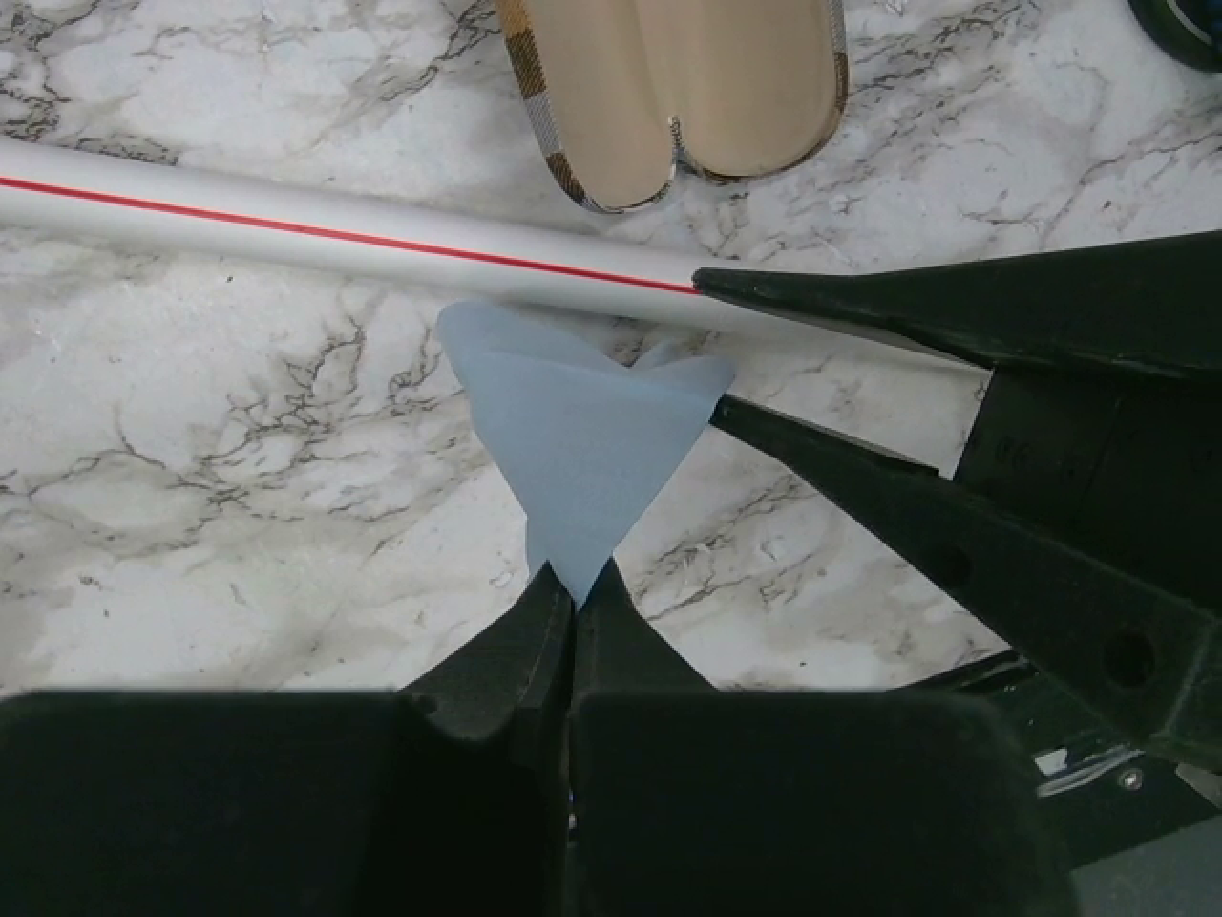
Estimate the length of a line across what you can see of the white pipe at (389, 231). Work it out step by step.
True size ~ 2.3 cm
Opposite edges: (382, 276), (394, 202)
Apparent size = sqrt((394 - 382)**2 + (276 - 202)**2) = 75 px
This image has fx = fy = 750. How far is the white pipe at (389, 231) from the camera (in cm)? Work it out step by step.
Depth = focal length * true size / apparent size = 750 * 2.3 / 75 = 23.0 cm
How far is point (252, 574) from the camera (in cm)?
28.9
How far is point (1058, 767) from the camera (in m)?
0.37
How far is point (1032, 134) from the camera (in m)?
0.28
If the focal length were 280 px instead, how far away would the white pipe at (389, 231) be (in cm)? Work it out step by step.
Depth = focal length * true size / apparent size = 280 * 2.3 / 75 = 8.6 cm
